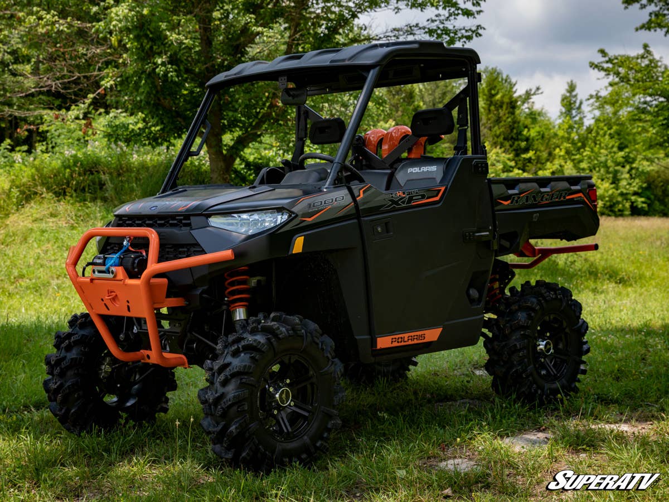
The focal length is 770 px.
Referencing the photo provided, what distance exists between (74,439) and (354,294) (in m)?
1.98

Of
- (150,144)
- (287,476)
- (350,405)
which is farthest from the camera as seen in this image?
(150,144)

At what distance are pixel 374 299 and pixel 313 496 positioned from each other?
1.29m

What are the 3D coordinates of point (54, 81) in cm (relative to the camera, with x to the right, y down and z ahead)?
(-569, -344, 1555)

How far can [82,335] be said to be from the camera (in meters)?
4.78

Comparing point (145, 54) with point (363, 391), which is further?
point (145, 54)

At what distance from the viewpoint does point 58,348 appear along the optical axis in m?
4.84

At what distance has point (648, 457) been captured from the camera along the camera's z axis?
4.26 m

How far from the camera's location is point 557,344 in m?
5.86

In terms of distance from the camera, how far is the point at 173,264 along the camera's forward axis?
3912 millimetres

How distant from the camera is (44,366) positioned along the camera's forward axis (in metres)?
6.93

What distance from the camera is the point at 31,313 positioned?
9.12 m

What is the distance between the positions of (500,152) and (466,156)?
29157 millimetres

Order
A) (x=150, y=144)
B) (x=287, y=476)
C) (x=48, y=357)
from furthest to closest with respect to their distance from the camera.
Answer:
(x=150, y=144)
(x=48, y=357)
(x=287, y=476)

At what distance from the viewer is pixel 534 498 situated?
12.7 feet

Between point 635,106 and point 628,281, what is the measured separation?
10.3 metres

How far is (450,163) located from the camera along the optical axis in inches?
198

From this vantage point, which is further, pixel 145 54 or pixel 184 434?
pixel 145 54

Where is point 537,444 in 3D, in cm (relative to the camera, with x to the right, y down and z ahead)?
(126, 120, 477)

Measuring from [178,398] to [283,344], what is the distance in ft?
7.70

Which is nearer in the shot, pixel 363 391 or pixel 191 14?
pixel 363 391

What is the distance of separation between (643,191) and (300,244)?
114ft

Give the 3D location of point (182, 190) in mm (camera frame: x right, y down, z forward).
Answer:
(-999, -398, 5035)
